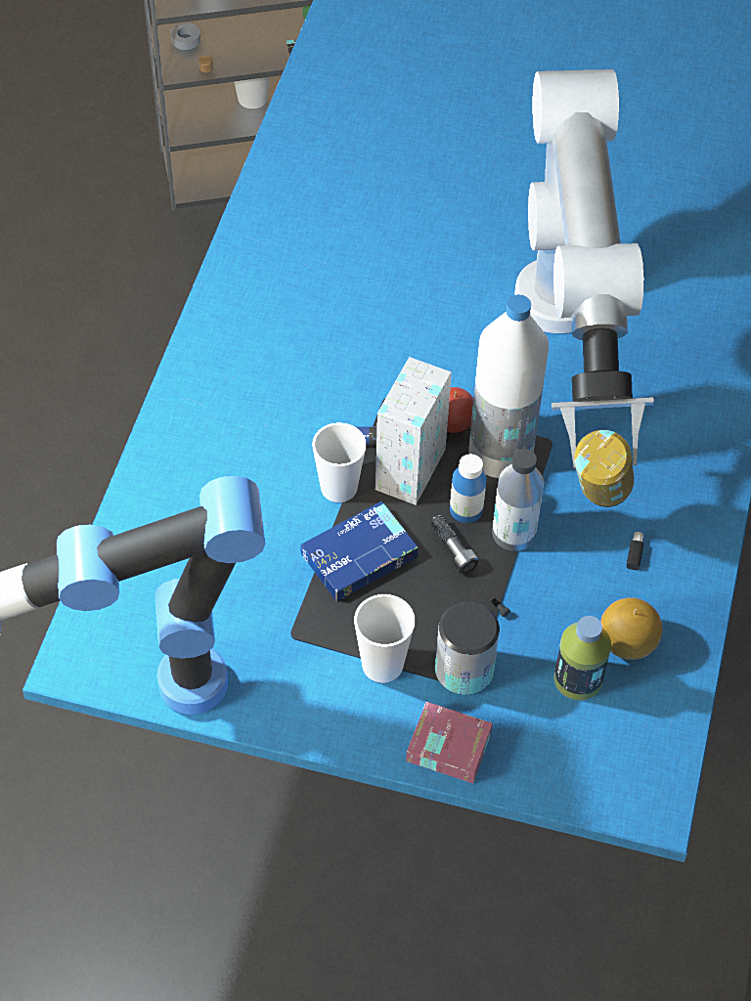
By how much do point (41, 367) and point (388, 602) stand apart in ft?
5.36

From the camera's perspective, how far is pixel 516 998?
3.02 meters

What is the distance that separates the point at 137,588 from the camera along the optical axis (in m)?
2.42

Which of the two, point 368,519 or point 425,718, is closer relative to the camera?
point 425,718

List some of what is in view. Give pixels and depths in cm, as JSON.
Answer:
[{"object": "plug", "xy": [635, 551], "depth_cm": 244.9}, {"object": "box", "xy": [412, 430], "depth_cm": 236.8}]

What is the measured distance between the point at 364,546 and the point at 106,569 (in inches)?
19.14

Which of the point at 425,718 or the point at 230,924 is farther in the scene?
the point at 230,924

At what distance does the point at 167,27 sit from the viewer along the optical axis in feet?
12.41

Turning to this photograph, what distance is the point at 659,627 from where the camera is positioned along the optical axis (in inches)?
92.05

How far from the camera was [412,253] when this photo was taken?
275.6 cm

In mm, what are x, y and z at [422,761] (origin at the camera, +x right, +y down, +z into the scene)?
(58, 318, 2273)

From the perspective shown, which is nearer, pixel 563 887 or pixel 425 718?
pixel 425 718

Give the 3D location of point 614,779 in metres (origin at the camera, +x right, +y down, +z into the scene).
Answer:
(0.292, 0.341, 2.279)

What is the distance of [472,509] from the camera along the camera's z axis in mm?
2460

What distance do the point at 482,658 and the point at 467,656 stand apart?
2.2 cm

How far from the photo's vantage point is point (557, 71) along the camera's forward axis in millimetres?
2454

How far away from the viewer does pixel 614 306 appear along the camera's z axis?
2.35 m

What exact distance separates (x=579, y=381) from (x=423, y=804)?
1107 millimetres
